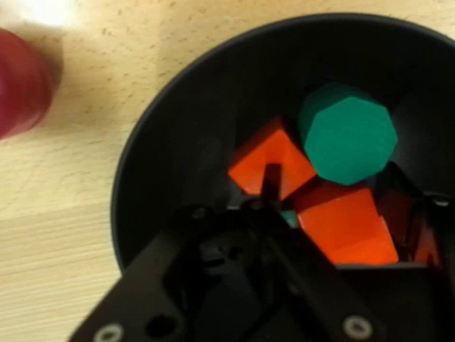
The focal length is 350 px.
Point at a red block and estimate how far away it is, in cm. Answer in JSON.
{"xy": [349, 232], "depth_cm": 15.8}
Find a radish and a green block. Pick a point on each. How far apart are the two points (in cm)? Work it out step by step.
Radish: pixel (3, 90), depth ≈ 13.6 cm
Green block: pixel (354, 143), depth ≈ 14.0 cm
Offset in the image plane ≈ 14.0 cm
Depth offset = 14.0 − 13.6 = 0.4 cm
Distance = √(offset in the image plane² + depth offset²) = √(14.0² + 0.4²) = 14.0 cm
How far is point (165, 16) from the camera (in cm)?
16.7
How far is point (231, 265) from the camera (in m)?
0.118
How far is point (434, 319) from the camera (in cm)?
7.7
